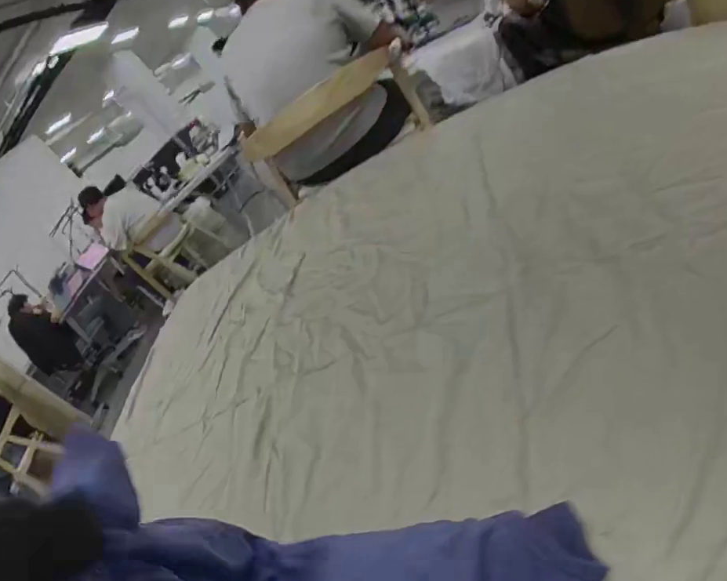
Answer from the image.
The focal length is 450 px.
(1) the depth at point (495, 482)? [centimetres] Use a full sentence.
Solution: In camera coordinates, point (495, 482) has a depth of 31 cm.
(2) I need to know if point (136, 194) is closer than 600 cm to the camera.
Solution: yep
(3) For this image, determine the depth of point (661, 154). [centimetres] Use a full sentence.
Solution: Relative to the camera, point (661, 154) sits at a depth of 47 cm.
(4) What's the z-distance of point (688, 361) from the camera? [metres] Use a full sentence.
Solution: Relative to the camera, point (688, 361) sits at a depth of 0.27 m.
